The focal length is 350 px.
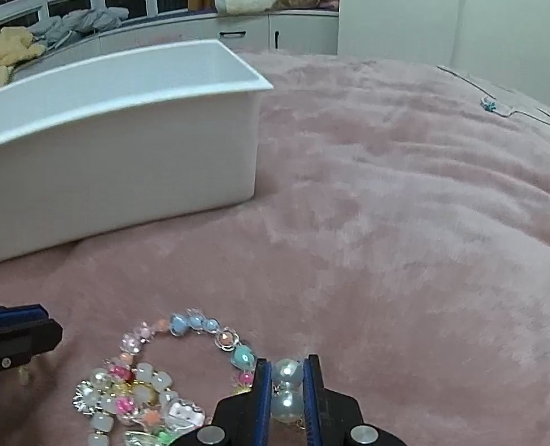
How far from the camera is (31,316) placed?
0.486 feet

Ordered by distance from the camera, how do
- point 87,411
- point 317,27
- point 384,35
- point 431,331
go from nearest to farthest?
point 87,411, point 431,331, point 384,35, point 317,27

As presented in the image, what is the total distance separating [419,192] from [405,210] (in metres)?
0.032

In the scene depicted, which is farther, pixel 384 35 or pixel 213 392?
pixel 384 35

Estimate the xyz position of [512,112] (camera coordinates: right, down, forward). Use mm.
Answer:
(344, -180, 408)

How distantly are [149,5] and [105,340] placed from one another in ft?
8.811

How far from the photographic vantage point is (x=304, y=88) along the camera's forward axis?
1.473 ft

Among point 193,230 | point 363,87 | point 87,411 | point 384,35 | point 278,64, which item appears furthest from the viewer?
point 384,35

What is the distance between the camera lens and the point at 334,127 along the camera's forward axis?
1.167 ft

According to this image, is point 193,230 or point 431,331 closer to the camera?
point 431,331

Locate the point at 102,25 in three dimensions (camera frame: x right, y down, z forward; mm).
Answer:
(-1015, -1216, 1636)

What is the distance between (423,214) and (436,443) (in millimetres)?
166

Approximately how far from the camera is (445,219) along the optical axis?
23.5cm

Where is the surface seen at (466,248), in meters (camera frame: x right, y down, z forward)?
(0.130, 0.013, 0.211)

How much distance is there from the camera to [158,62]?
31.3cm

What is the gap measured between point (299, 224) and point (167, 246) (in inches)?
3.53

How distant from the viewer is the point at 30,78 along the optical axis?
267mm

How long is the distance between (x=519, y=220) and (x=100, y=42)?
2214mm

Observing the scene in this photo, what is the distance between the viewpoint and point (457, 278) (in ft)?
0.624

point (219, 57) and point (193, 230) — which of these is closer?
point (193, 230)

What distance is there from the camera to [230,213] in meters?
0.249

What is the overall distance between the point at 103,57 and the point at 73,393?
302 millimetres

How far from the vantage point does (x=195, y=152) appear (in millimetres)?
223
